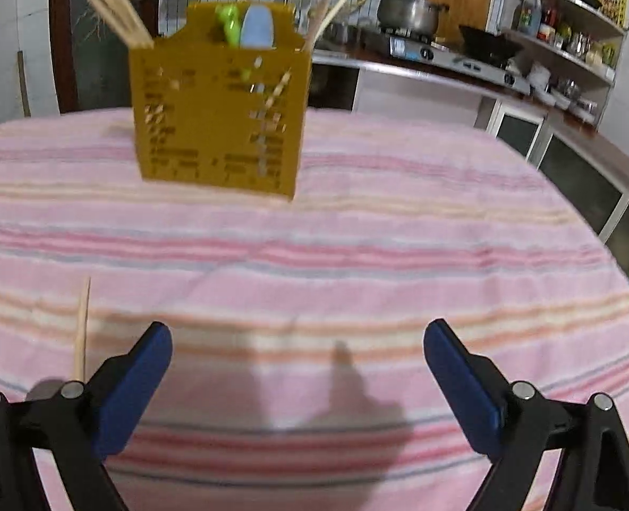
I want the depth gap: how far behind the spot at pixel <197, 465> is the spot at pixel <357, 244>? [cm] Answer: 12.3 cm
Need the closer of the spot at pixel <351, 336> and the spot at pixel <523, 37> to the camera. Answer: the spot at pixel <351, 336>
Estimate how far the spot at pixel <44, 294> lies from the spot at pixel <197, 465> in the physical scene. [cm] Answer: 15.4 cm
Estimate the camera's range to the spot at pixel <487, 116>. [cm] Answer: 109.5 cm
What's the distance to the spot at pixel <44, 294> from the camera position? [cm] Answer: 16.7 cm
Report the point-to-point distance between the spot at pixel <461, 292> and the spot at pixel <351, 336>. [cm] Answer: 9.3 cm
